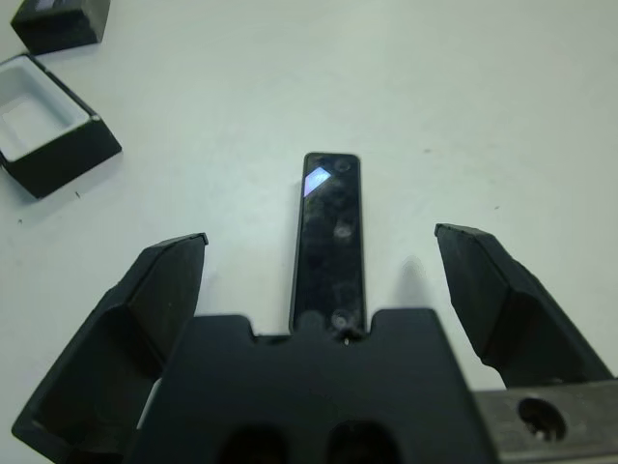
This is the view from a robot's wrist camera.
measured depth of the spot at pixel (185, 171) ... 0.16 m
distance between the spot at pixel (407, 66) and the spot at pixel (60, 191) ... 0.24 m
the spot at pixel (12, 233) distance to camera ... 0.14 m
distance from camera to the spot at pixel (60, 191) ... 0.15 m
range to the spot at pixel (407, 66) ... 0.21 m
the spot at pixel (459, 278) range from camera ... 0.10 m
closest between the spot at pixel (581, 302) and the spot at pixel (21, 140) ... The spot at pixel (581, 302)
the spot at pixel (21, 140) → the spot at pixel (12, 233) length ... 0.06 m
